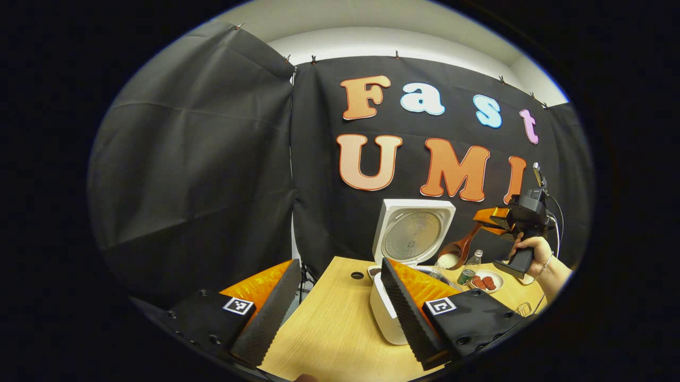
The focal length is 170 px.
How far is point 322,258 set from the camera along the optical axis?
1038 millimetres

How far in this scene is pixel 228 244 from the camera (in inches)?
21.15

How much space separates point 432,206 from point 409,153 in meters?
0.436

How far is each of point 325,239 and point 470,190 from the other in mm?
902

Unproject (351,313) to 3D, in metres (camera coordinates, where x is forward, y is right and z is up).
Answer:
(0.419, 0.037, -0.447)

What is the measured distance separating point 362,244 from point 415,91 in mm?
1011

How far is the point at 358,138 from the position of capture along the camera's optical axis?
0.823 metres

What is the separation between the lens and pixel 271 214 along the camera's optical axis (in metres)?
0.798

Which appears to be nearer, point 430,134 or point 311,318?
point 311,318

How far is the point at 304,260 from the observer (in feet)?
3.392

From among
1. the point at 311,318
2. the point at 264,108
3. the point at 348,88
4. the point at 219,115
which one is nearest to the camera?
the point at 311,318

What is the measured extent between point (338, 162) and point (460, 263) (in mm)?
764

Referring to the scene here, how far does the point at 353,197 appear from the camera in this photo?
881 millimetres

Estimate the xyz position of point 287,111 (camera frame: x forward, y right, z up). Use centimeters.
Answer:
(86.3, -30.7, 53.9)

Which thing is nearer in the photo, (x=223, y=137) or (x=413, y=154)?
(x=223, y=137)

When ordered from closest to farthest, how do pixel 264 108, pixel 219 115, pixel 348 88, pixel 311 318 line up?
pixel 311 318 → pixel 219 115 → pixel 264 108 → pixel 348 88

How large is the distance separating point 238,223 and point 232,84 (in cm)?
66.2

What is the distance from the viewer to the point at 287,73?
784mm

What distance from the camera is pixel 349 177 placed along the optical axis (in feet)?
2.850

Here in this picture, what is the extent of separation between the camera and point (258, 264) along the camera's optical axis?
0.690 metres

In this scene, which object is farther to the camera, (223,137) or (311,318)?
(223,137)

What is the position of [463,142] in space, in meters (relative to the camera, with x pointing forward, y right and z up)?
(0.651, 0.618, 0.280)

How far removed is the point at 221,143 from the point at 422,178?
2.873 feet
